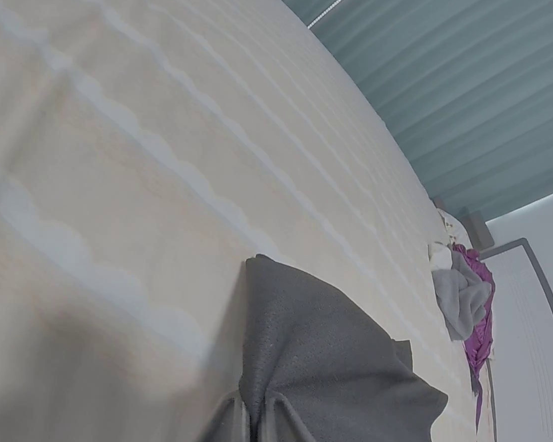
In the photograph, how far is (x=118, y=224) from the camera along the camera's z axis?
102 mm

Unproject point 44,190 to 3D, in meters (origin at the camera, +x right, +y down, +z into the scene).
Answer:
(-0.092, -0.016, 0.083)

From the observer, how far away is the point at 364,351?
0.152 m

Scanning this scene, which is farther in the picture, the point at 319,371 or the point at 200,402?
the point at 319,371

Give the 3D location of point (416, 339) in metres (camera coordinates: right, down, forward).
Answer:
(0.196, 0.155, 0.313)

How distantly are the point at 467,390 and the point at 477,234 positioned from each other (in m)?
1.411

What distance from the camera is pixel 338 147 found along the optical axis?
38.2 centimetres

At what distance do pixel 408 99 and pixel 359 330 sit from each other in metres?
1.595

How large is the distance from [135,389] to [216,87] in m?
0.222

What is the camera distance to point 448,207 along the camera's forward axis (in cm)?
171.8

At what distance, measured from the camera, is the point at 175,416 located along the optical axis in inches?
3.15

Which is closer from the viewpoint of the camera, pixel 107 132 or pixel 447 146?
pixel 107 132

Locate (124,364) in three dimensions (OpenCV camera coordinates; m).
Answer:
(-0.056, 0.052, 0.078)

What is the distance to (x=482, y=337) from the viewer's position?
617mm

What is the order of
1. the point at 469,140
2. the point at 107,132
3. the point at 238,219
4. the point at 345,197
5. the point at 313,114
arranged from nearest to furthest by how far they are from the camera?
1. the point at 107,132
2. the point at 238,219
3. the point at 345,197
4. the point at 313,114
5. the point at 469,140

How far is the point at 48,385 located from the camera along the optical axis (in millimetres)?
55

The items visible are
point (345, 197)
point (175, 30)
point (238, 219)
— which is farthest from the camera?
point (345, 197)

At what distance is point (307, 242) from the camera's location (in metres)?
0.205

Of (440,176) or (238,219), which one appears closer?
(238,219)

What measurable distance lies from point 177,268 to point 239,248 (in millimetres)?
43

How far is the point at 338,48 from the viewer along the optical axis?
129.8cm

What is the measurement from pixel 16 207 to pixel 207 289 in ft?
0.299
